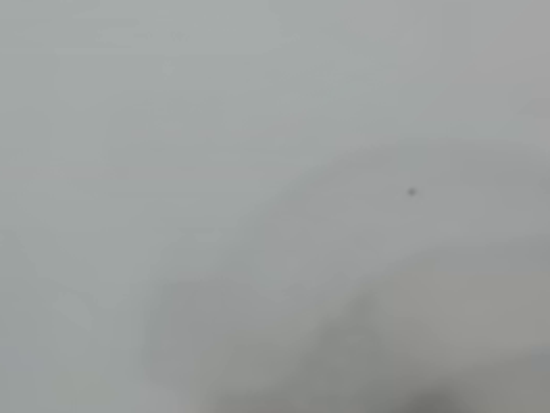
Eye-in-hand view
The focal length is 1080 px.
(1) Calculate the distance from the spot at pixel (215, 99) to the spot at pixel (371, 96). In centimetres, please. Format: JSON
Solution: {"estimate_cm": 3.4}
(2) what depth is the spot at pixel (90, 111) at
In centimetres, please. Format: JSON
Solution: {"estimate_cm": 23.4}
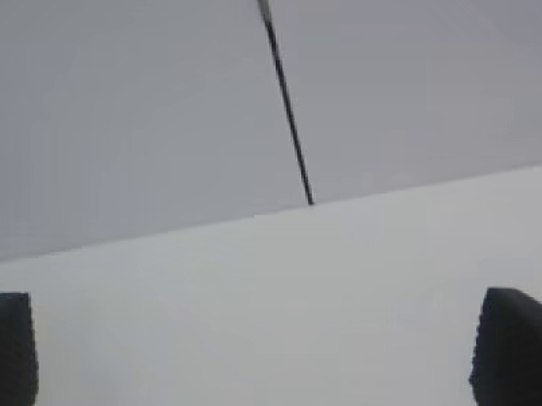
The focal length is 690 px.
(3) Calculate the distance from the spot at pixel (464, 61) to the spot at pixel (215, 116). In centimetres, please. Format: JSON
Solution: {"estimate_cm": 15.4}
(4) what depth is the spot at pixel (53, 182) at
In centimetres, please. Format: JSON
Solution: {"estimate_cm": 47.9}
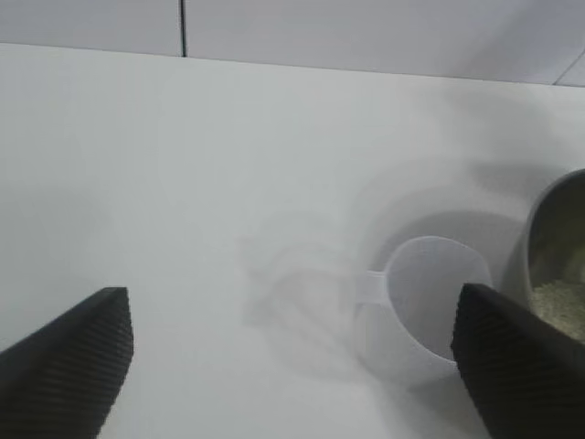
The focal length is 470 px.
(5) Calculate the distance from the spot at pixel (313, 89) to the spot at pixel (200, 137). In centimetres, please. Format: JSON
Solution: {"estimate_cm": 11.9}
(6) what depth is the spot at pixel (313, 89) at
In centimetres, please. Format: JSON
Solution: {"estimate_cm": 43.5}
